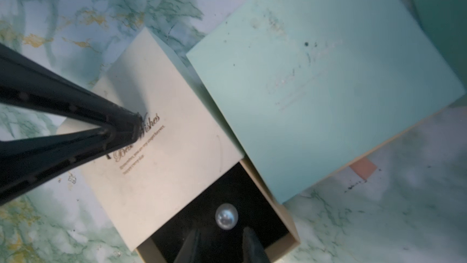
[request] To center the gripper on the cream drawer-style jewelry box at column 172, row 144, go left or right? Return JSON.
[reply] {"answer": "left"}
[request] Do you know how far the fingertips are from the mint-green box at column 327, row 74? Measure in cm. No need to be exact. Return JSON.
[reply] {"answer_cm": 9}
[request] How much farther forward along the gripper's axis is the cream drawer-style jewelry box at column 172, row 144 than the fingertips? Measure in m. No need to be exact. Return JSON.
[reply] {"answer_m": 0.03}
